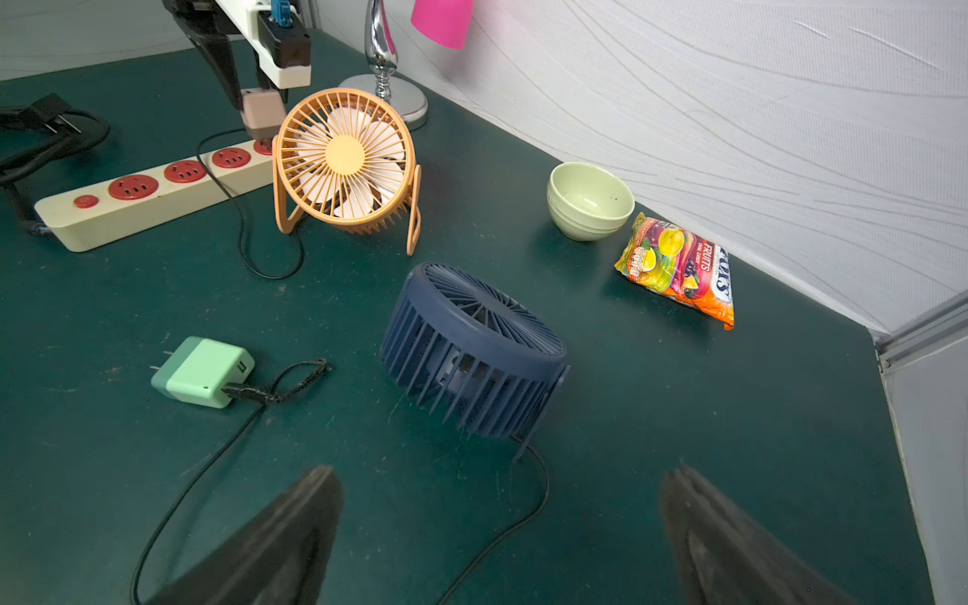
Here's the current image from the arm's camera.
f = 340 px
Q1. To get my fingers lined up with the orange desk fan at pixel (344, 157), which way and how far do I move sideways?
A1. 0.161 meters to the left

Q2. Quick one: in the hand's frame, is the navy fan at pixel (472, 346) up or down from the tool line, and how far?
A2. 0.029 meters down

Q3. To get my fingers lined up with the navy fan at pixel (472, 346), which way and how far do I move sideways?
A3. 0.018 meters to the left

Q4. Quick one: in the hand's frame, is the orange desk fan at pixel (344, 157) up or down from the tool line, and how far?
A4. 0.052 meters up

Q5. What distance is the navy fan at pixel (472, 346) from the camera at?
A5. 0.206 meters

